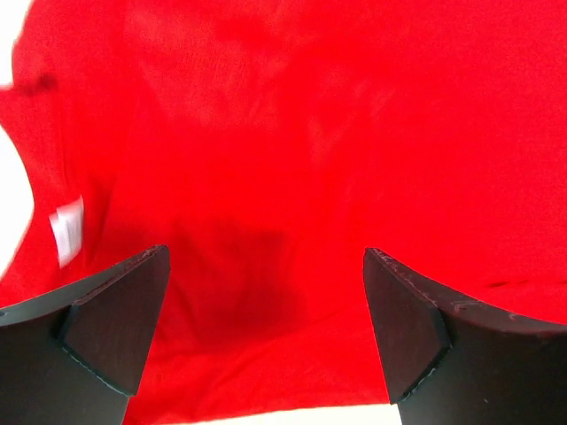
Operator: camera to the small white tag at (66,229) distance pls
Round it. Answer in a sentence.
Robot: From the lens, the small white tag at (66,229) is about 19 centimetres away.
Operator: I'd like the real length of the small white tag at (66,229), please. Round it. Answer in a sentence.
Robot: Lengthwise, the small white tag at (66,229) comes in at around 4 centimetres.
